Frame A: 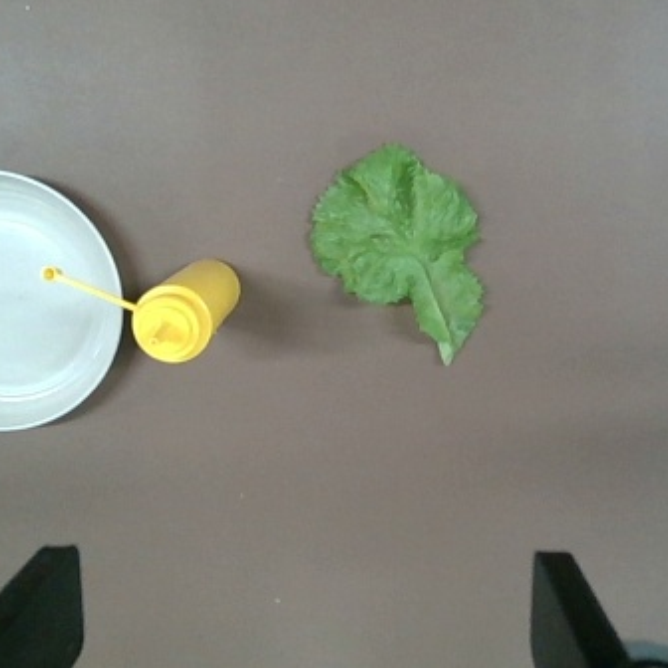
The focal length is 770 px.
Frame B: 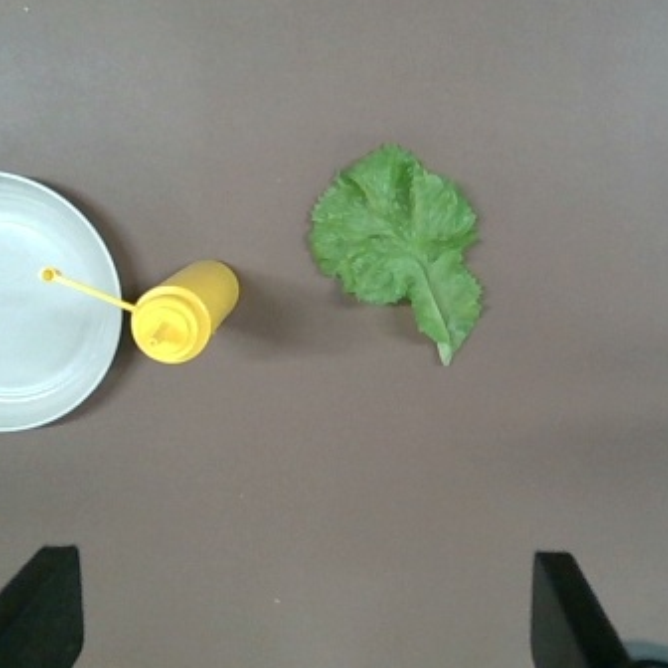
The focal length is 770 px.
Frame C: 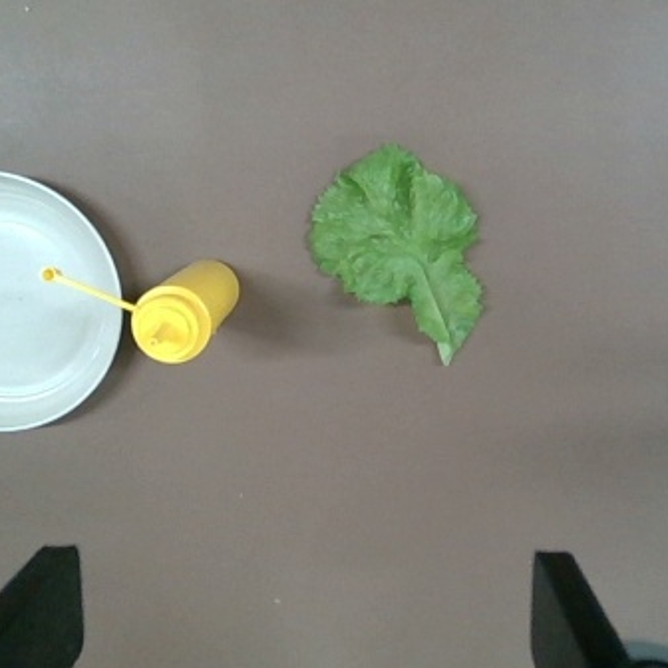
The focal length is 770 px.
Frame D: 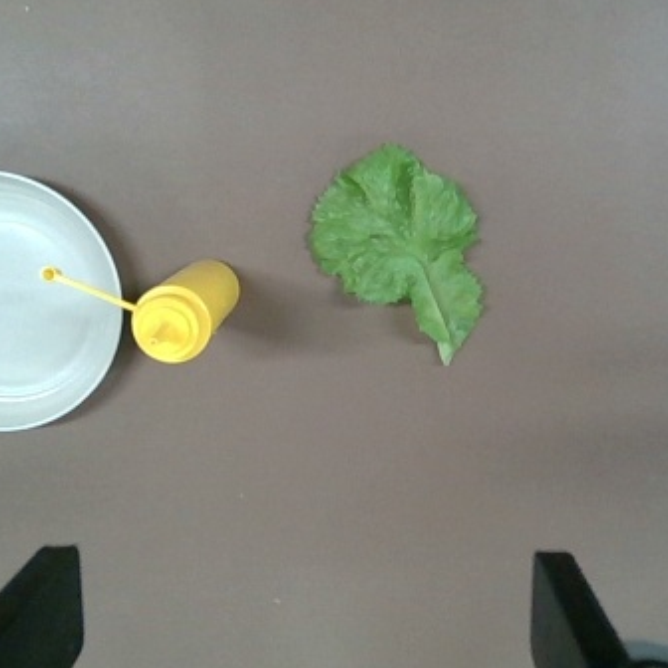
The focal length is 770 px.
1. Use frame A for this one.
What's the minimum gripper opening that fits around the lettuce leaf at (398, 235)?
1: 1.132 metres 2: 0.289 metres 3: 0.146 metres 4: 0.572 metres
3
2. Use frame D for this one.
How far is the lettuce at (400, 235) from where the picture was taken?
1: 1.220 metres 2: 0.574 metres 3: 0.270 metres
2
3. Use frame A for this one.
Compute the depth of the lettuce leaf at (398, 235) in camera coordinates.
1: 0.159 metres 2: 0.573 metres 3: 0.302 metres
2
